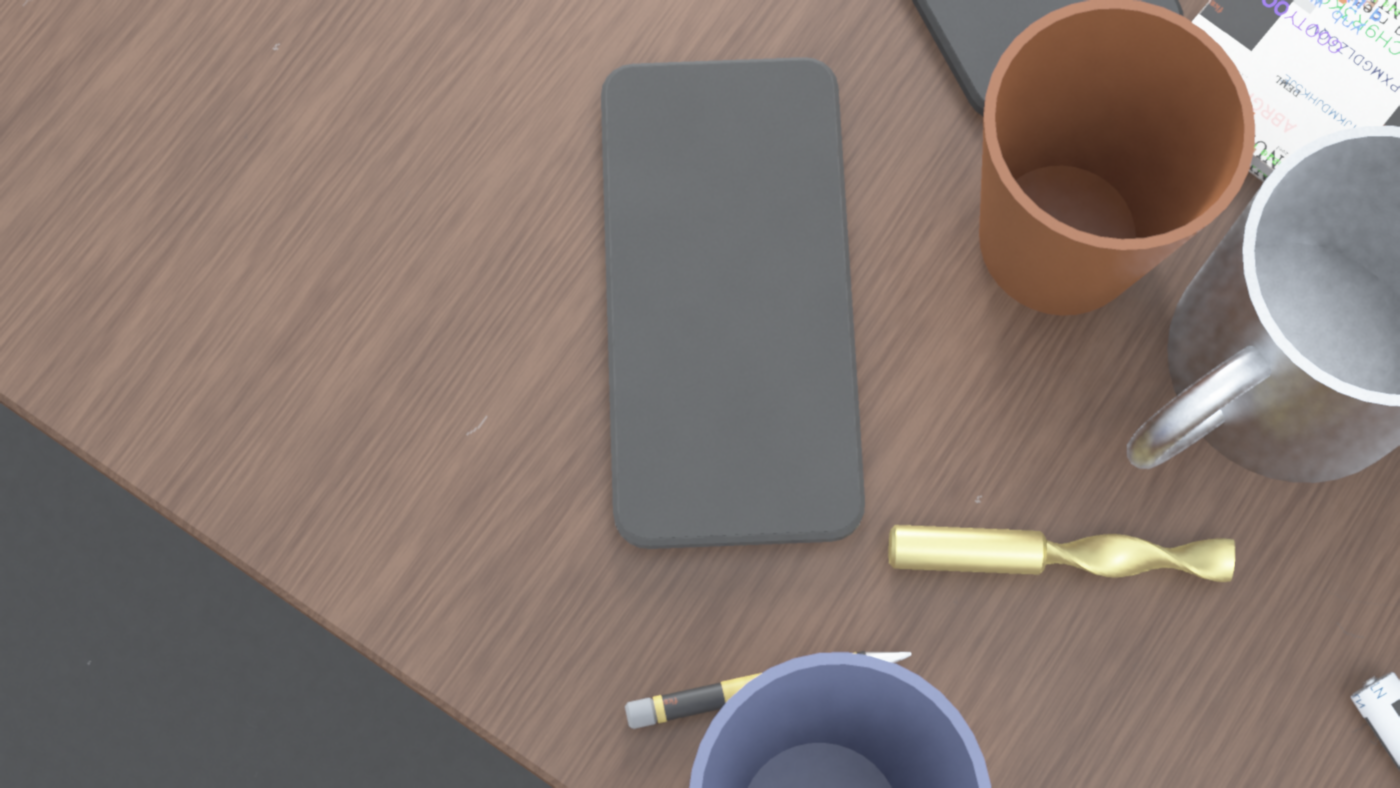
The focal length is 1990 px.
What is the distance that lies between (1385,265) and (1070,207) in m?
0.097

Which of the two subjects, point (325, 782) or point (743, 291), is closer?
point (743, 291)

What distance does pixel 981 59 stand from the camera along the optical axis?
63.6 cm

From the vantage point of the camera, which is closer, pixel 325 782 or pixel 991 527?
pixel 991 527

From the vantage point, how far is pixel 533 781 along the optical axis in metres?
1.365

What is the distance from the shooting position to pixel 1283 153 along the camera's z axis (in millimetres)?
624

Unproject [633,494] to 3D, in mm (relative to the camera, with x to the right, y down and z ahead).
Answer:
(-20, 30, 597)

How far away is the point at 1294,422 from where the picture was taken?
556mm

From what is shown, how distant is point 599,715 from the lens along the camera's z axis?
58.8cm

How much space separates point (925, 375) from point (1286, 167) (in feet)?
0.428

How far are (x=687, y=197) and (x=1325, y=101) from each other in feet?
0.670

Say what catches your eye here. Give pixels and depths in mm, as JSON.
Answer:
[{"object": "cup", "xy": [1106, 150], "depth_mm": 615}]

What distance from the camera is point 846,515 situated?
596mm

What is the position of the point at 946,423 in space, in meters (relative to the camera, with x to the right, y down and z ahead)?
(0.076, 0.009, 0.612)

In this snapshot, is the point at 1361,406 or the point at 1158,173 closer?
the point at 1361,406

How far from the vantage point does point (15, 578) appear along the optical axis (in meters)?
1.403

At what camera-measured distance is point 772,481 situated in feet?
1.963

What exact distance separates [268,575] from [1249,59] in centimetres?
34.7
